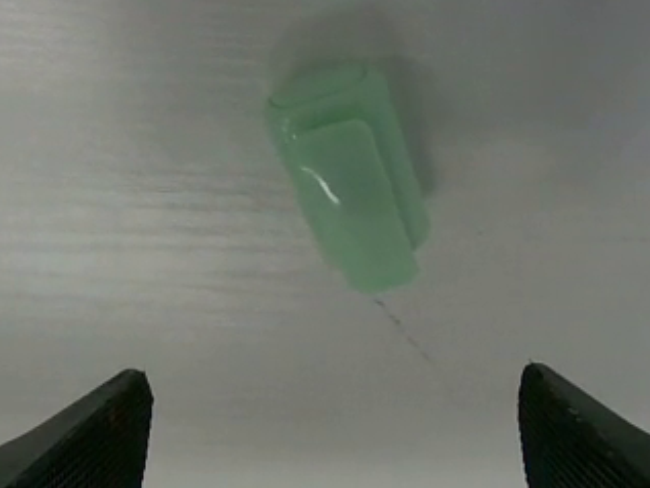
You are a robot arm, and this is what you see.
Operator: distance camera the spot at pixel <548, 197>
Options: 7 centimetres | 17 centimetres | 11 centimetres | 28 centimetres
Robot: 17 centimetres
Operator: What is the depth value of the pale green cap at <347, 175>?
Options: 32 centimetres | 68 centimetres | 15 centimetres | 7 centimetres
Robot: 15 centimetres
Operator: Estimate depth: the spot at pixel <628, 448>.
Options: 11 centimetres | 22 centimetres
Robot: 11 centimetres
